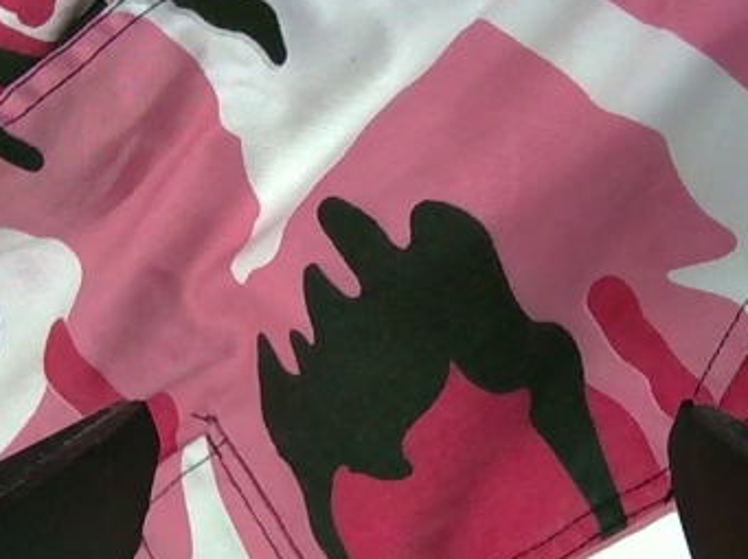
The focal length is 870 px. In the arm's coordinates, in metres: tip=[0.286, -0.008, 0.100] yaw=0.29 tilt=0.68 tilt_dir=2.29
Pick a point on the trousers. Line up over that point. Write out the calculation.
Trousers: pixel (437, 220)
Going straight down, the gripper lands at: (515, 306)
Gap right in the image ≈ -0.022 m
Gap up in the image ≈ 0.021 m
Image right, in the arm's axes = (cos(yaw), sin(yaw)) = (cos(0.29), sin(0.29)) = (0.958, 0.286)
Image up, in the arm's axes = (-sin(yaw), cos(yaw)) = (-0.286, 0.958)
Move = gap right * image right + gap up * image up = -0.022 * (0.958, 0.286) + 0.021 * (-0.286, 0.958) = (-0.027, 0.014) m
Goal = tip + move = (0.286, -0.008) + (-0.027, 0.014) = (0.259, 0.006) m
Distance to move = sqrt((-0.027)^2 + 0.014^2) = 0.030 m
Lined up before moving (within 0.02 m)? 0.030 >= 0.02, so no
